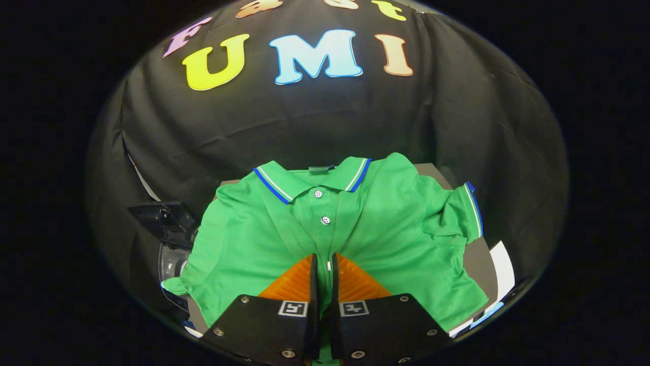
sensor-to-point at (376, 256) distance	0.149 m
nearer to lens (the point at (438, 254) / the point at (429, 98))	the point at (438, 254)
the point at (207, 253)/the point at (352, 307) farther from lens	the point at (207, 253)
